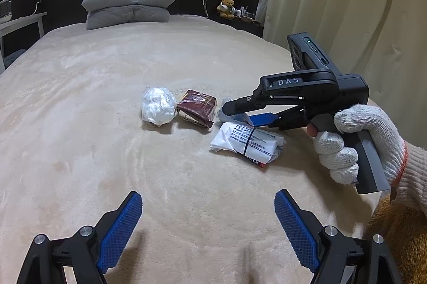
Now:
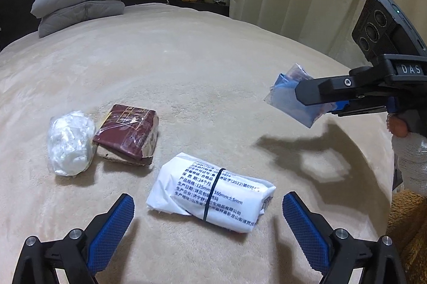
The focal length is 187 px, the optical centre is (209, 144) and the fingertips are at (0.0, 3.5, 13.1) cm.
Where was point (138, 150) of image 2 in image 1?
[206, 116]
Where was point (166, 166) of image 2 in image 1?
[226, 123]
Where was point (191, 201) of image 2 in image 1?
[238, 140]
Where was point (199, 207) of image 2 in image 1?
[242, 145]
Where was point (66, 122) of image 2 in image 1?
[162, 91]
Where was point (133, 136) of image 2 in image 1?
[203, 108]
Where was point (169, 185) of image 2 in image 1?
[227, 132]
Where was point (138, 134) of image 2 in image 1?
[206, 108]
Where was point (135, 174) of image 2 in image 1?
[199, 132]
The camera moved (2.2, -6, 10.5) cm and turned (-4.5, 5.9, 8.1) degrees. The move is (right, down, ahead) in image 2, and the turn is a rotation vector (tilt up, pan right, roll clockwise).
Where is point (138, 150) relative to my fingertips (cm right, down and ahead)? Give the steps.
Match in image 1: (206, 116)
Lens distortion: small
Corrected for the turn = (206, 116) rotated by (4.5, -5.9, -8.1) degrees = (181, 103)
Parallax in y = 103 - 150 = -47 px
Pixels from centre = 103 - 144 = -41 px
Depth = (focal length * move down - pixels from centre * move ahead) / parallax = (187 * (-6) - (-41) * 10.5) / (-47) = (-1122 - (-430.5)) / (-47) = -691.5 / (-47) = 14.7 cm
Right of the camera: about -5.9 cm
Down from the camera: about 0.5 cm
From the fingertips = (right, down, depth) - fingertips = (-5.9, 0.5, 14.7) - (0.0, 3.5, 13.1) = (-5.9, -3.0, 1.6) cm
Between the fingers? no
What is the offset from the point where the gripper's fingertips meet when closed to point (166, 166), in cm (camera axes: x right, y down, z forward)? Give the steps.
Match in image 1: (226, 123)
Lens distortion: small
Corrected for the turn = (226, 123) rotated by (4.5, -5.9, -8.1) degrees = (203, 107)
Parallax in y = 107 - 166 = -59 px
Pixels from centre = 107 - 144 = -37 px
Depth = (focal length * move down - pixels from centre * move ahead) / parallax = (187 * (-6) - (-37) * 10.5) / (-59) = (-1122 - (-388.5)) / (-59) = -733.5 / (-59) = 12.4 cm
Right of the camera = (x - centre x) * depth / focal length = (166 - 209) * 12.4 / 187 = -2.9 cm
Down from the camera = (y - centre y) * depth / focal length = (166 - 144) * 12.4 / 187 = 1.5 cm
From the fingertips = (right, down, depth) - fingertips = (-2.9, 1.5, 12.4) - (0.0, 3.5, 13.1) = (-2.9, -2.0, -0.7) cm
Between the fingers? no
